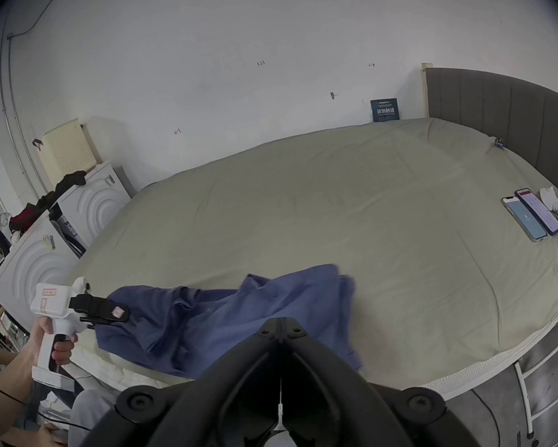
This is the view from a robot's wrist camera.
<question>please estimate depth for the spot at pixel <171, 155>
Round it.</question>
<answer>1.26 meters</answer>
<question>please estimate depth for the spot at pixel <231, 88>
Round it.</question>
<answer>1.00 meters</answer>
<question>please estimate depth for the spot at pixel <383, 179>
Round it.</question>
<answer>0.48 meters</answer>
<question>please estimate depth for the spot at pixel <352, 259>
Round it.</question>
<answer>0.32 meters</answer>
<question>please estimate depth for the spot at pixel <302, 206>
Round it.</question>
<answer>0.48 meters</answer>
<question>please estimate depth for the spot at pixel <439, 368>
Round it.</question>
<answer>0.15 meters</answer>
